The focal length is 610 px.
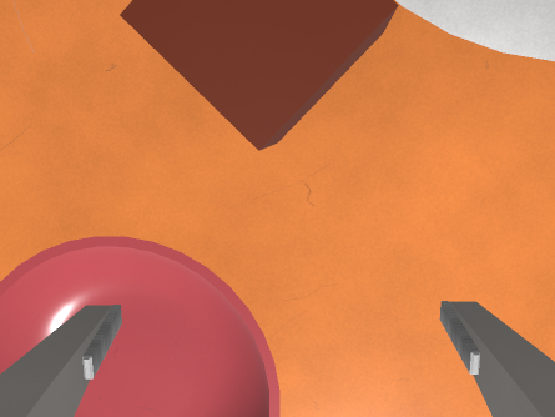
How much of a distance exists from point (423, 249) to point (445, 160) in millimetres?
28

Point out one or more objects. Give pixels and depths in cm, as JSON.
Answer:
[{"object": "block", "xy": [260, 11], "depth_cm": 13.9}, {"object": "bowl", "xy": [157, 370], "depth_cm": 19.9}]

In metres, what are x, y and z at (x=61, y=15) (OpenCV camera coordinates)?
(-0.068, -0.060, 0.189)

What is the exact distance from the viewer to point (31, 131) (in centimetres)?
19.6

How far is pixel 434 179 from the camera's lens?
0.609 ft

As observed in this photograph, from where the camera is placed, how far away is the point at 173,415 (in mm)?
201

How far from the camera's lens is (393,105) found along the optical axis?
184mm

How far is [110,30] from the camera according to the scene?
0.189 metres

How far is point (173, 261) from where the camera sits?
176 mm

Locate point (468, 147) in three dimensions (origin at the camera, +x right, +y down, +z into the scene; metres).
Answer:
(0.057, -0.018, 0.183)

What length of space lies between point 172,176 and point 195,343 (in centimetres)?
5.3

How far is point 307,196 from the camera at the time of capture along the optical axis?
0.624ft

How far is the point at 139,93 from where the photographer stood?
191mm
